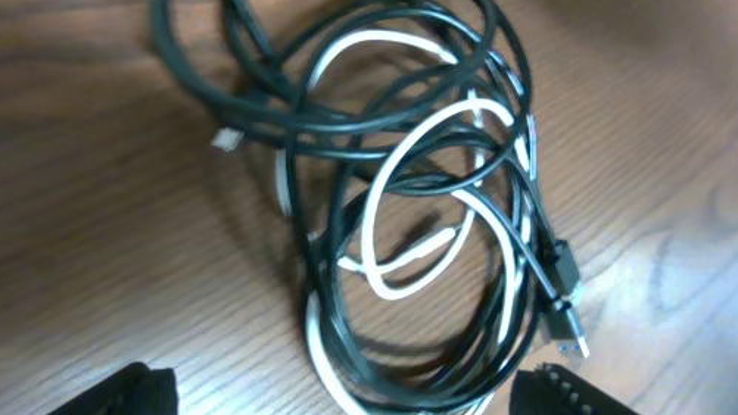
Query: Of the two, the point at (x=173, y=218) and the point at (x=728, y=206), which is closest to the camera? Answer in JSON.
Result: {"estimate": "point at (x=173, y=218)"}
Query: Report the point-to-point distance between the point at (x=606, y=271) and the point at (x=173, y=218). Give it in millimetres. Answer in JSON.
Result: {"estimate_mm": 232}
Query: Is the point at (x=606, y=271) or is the point at (x=112, y=111) the farther one from the camera? Answer in JSON.
Result: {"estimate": "point at (x=606, y=271)"}
Query: I want to know how far the point at (x=86, y=109) is from the camera. Give it in millimetres. Answer in JSON.
Result: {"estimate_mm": 141}
Query: How far do you reckon the point at (x=112, y=111) is from the point at (x=704, y=81) (millimetres)? Answer in JSON.
Result: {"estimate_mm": 393}
Query: Need depth of the point at (x=99, y=49) from the camera. Give it in millimetres. Answer in JSON.
Result: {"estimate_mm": 145}
Query: How far is the point at (x=704, y=81) from me, looking through this camera (millimetres)? Answer in JSON.
Result: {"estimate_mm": 360}
Query: how far between the point at (x=99, y=49) and the point at (x=728, y=206)
Give it in millimetres. Answer in JSON.
Result: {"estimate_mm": 410}
